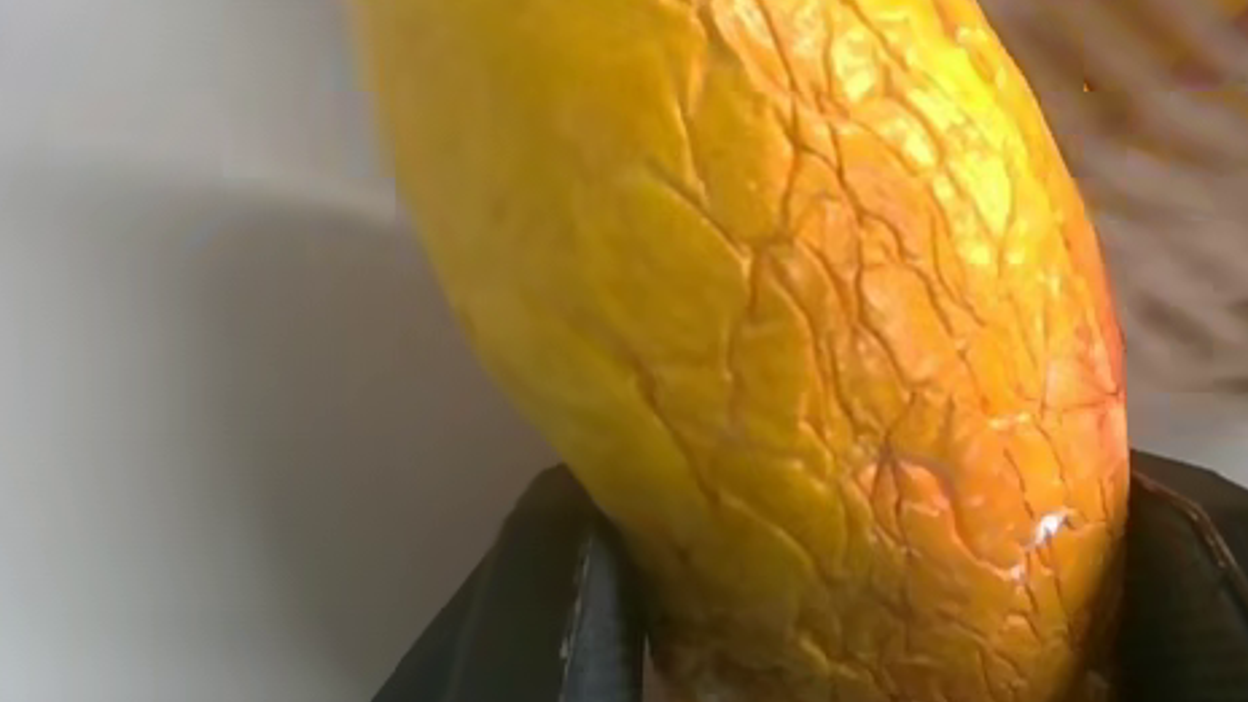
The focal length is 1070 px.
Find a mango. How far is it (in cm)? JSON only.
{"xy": [767, 313], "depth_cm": 6.3}
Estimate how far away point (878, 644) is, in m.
0.069
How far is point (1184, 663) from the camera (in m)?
0.071
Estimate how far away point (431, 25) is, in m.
0.067
